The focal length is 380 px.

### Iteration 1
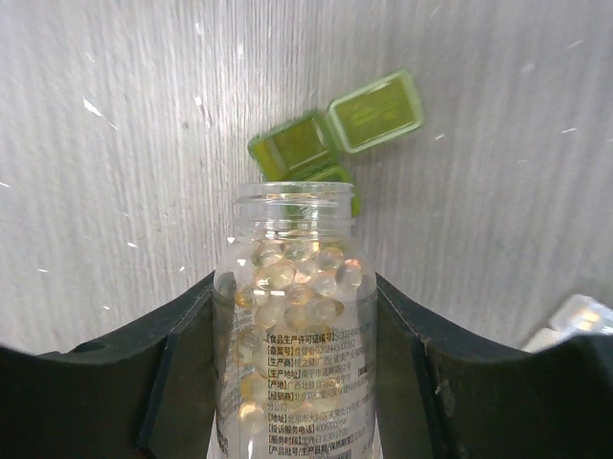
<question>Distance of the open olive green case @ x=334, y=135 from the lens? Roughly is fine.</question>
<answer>The open olive green case @ x=334, y=135 sits about 187 millimetres away.</answer>
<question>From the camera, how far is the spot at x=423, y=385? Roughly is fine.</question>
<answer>Roughly 72 millimetres from the viewpoint.</answer>
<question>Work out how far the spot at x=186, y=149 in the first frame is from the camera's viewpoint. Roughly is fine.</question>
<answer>Roughly 207 millimetres from the viewpoint.</answer>

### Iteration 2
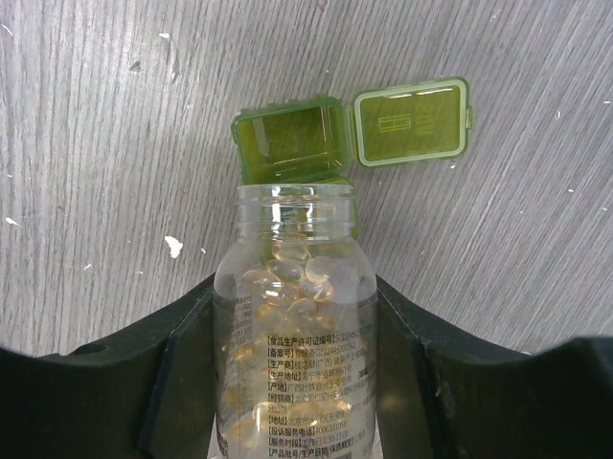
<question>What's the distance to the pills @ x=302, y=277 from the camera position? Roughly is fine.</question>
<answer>Roughly 100 millimetres.</answer>
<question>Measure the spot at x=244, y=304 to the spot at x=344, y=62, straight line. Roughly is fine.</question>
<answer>Somewhere around 102 millimetres.</answer>

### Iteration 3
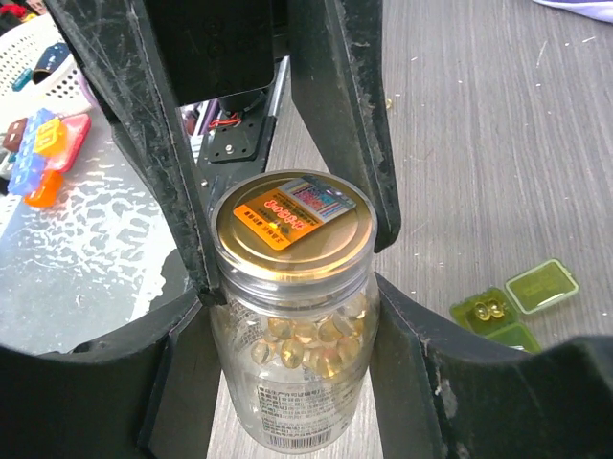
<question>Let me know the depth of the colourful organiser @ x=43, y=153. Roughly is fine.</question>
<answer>Estimated at 577 millimetres.</answer>
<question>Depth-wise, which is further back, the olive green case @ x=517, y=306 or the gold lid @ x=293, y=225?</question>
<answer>The olive green case lies farther out.</answer>
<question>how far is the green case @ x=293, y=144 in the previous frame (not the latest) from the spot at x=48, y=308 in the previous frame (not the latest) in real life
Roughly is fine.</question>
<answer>About 131 millimetres, straight-line.</answer>
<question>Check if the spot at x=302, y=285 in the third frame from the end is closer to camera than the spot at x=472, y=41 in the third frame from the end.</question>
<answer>yes</answer>
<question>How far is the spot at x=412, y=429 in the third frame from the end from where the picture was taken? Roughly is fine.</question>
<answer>Somewhere near 79 millimetres.</answer>
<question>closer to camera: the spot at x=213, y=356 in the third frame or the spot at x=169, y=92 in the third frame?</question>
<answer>The spot at x=169, y=92 in the third frame, it seems.</answer>
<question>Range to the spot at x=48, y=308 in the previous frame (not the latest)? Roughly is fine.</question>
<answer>166 millimetres.</answer>
